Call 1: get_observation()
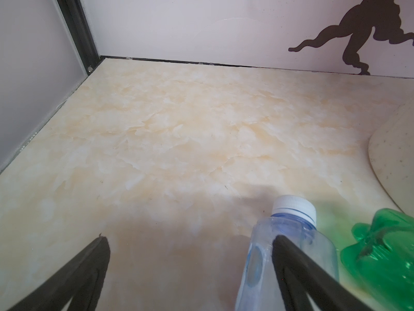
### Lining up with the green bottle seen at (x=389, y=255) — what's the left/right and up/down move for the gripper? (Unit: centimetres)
right 13.1 cm, down 2.1 cm

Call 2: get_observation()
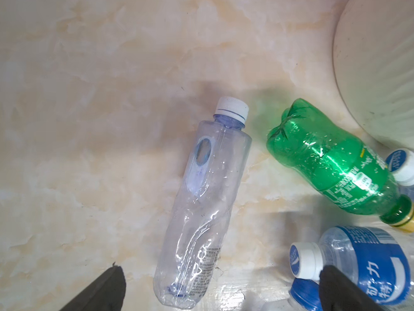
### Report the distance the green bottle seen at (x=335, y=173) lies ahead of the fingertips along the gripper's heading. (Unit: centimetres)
about 9.8 cm

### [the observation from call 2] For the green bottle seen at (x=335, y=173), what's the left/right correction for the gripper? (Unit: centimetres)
right 10.4 cm

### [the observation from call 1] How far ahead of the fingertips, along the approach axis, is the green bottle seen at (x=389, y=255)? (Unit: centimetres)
about 0.8 cm

